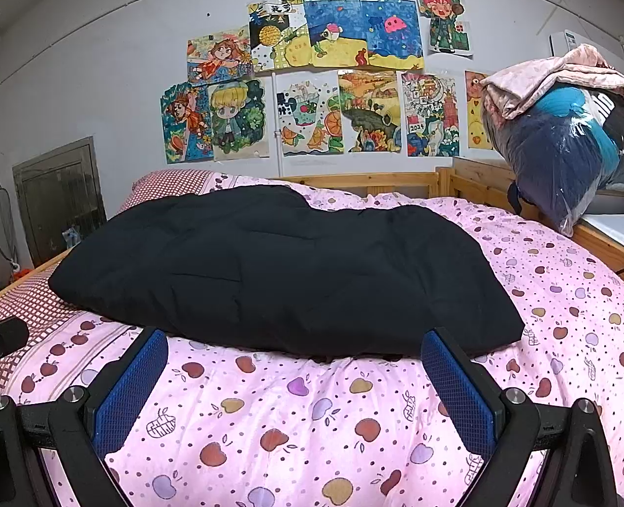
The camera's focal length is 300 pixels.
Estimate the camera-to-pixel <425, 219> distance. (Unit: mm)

roughly 350 mm

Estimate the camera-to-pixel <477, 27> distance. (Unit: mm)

roughly 974 mm

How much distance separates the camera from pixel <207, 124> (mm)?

roughly 1204 mm

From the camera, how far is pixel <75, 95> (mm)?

roughly 1118 mm

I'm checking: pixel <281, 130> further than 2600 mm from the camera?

no

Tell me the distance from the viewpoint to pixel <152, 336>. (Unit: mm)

roughly 93 mm

